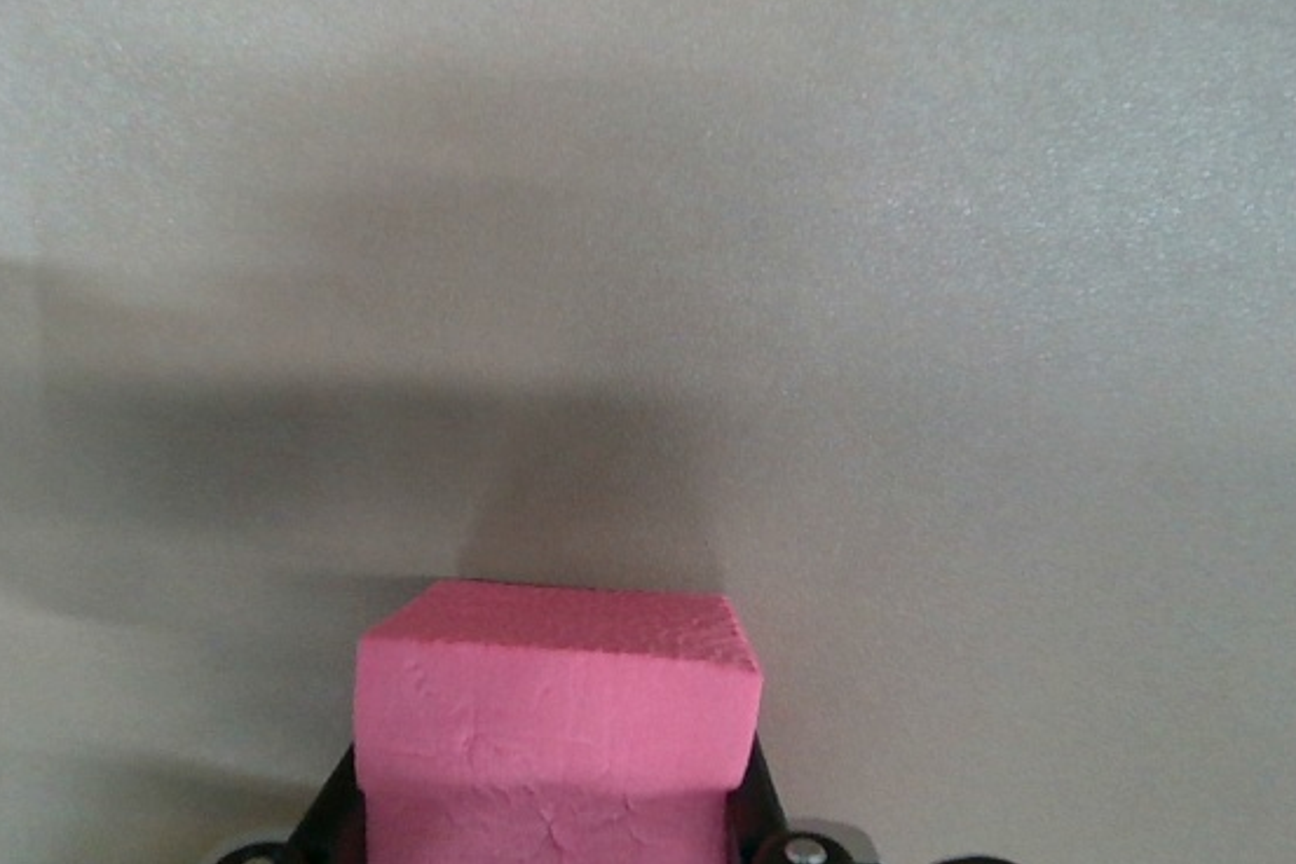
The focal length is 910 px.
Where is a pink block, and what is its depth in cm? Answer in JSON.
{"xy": [554, 736], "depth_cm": 13.4}
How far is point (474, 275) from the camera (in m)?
0.181
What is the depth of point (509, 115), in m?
0.175
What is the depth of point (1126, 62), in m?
0.162
